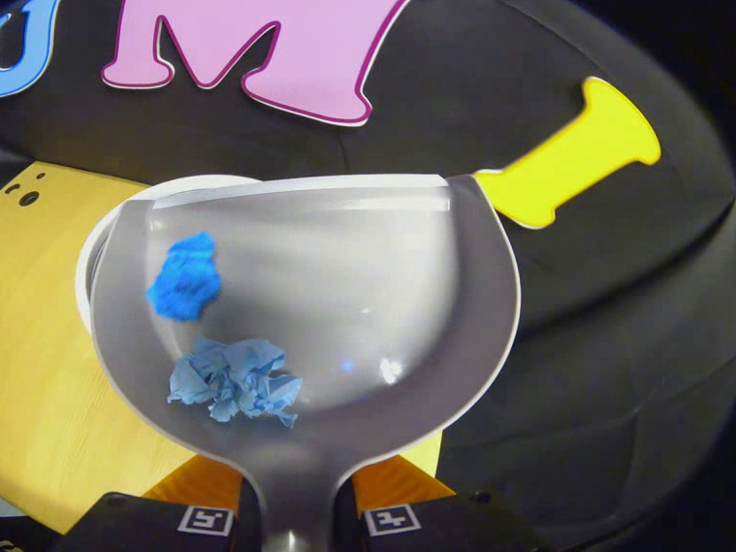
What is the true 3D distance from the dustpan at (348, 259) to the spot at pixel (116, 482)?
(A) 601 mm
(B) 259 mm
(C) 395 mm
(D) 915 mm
C
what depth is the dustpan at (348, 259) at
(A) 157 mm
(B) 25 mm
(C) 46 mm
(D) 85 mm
A
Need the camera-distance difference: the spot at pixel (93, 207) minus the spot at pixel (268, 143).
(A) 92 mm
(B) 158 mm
A
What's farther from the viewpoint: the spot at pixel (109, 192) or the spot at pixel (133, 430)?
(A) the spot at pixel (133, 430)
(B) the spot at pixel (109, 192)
B
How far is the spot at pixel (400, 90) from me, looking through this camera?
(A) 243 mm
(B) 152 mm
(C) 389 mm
A
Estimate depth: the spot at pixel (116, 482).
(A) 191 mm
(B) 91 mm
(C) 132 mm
A
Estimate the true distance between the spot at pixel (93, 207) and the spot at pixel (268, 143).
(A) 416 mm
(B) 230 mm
A
